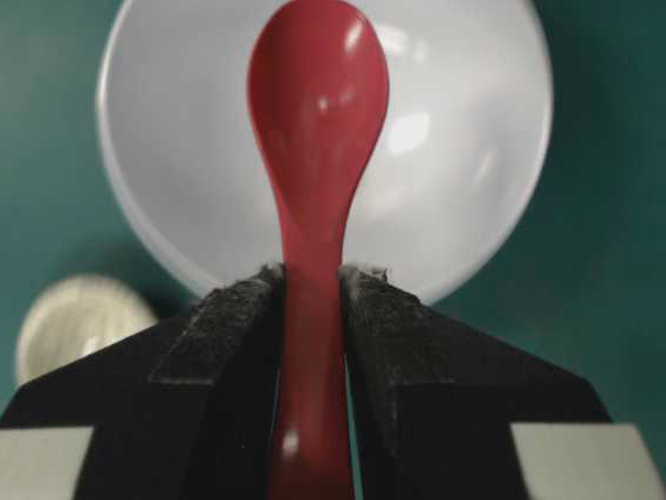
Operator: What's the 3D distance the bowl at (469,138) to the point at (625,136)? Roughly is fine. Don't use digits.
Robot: seven centimetres
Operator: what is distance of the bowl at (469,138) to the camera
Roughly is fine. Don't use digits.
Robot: twenty-nine centimetres
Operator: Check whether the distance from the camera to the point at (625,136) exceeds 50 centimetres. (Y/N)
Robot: N
